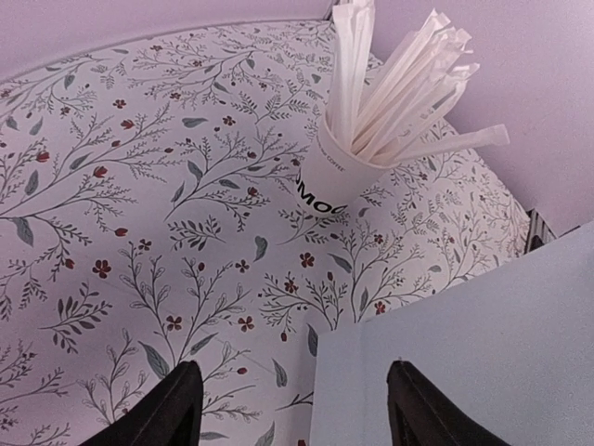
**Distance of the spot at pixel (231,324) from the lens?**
10.2 inches

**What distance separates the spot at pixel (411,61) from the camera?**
10.0 inches

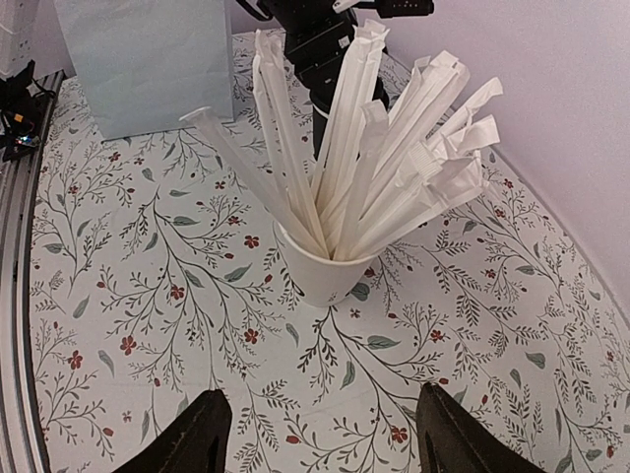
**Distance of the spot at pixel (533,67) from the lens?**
15.8 inches

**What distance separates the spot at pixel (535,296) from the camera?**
13.7 inches

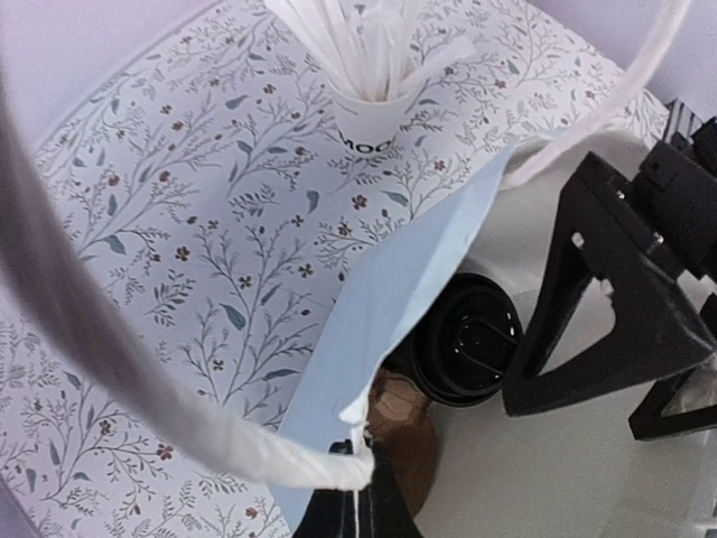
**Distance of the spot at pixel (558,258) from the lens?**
4.4 inches

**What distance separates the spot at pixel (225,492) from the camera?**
12.2 inches

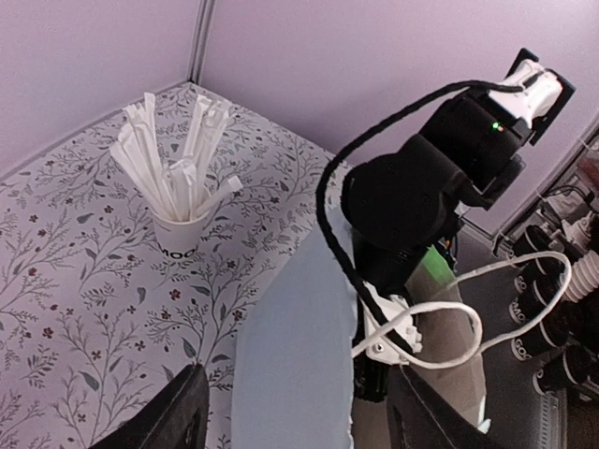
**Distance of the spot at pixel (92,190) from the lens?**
19.5 inches

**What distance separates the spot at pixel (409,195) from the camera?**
6.9 inches

